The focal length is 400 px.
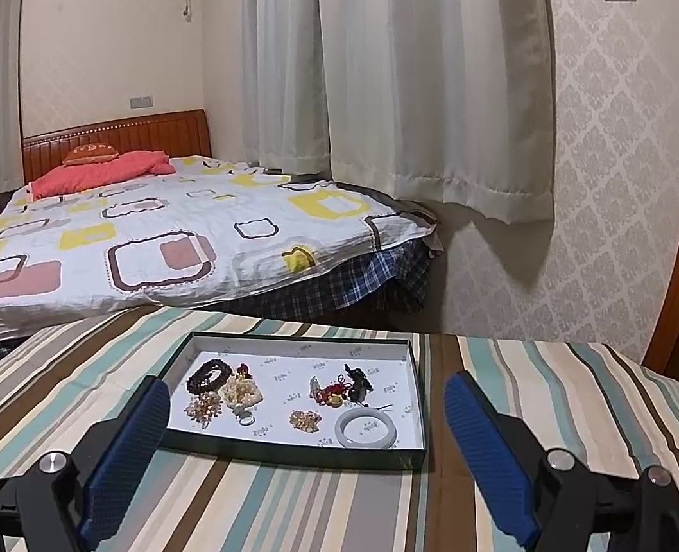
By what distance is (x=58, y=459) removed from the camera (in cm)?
6.3

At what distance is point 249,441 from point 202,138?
2.75 meters

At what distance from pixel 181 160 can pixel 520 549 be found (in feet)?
9.02

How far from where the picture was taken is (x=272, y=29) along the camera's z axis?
1.45 meters

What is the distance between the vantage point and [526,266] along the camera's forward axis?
95.5 centimetres

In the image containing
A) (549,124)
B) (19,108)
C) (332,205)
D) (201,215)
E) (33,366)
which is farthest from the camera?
(19,108)

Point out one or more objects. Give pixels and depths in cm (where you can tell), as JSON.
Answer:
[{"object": "dark bead bracelet", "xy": [207, 375]}, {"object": "pale jade bangle", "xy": [368, 428]}, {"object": "shallow dark tray", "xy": [291, 451], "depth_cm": 36.8}]

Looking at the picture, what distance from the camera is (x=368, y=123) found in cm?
116.7

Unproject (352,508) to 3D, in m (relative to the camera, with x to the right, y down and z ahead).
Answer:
(0.016, 0.223, 0.331)

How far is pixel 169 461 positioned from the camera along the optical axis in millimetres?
370

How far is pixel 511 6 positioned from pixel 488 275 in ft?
2.36

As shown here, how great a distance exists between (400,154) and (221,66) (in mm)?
1890

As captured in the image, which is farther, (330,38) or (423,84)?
(330,38)

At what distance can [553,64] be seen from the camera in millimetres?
728

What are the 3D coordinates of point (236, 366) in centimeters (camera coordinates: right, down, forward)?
(-14.7, 13.0, 54.3)

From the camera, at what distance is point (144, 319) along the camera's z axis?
67.2cm

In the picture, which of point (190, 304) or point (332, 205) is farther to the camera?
point (332, 205)

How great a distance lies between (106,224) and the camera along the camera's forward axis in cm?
106.3
